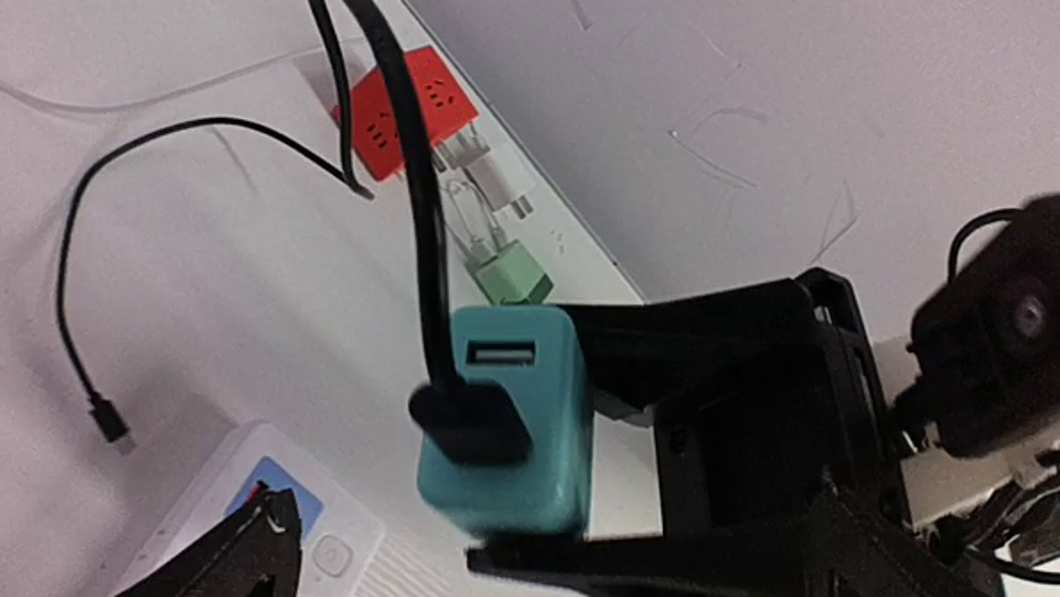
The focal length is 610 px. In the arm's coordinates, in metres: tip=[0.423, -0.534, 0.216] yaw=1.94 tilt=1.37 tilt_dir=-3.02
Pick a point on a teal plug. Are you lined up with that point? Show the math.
Teal plug: pixel (524, 350)
Going straight down, the gripper lands at: (547, 537)
Offset right in the image ≈ -0.012 m
Offset up in the image ≈ 0.030 m
Image right, in the arm's axes = (cos(yaw), sin(yaw)) = (cos(1.94), sin(1.94)) = (-0.361, 0.933)
Image up, in the arm's axes = (-sin(yaw), cos(yaw)) = (-0.933, -0.361)
Move = offset right * image right + offset up * image up = -0.012 * (-0.361, 0.933) + 0.030 * (-0.933, -0.361) = (-0.024, -0.022) m
Target = tip + move = (0.423, -0.534) + (-0.024, -0.022) = (0.399, -0.556) m
Distance to move = sqrt((-0.024)^2 + (-0.022)^2) = 0.033 m
Lined up (within 0.02 m)? 0.033 >= 0.02, so no
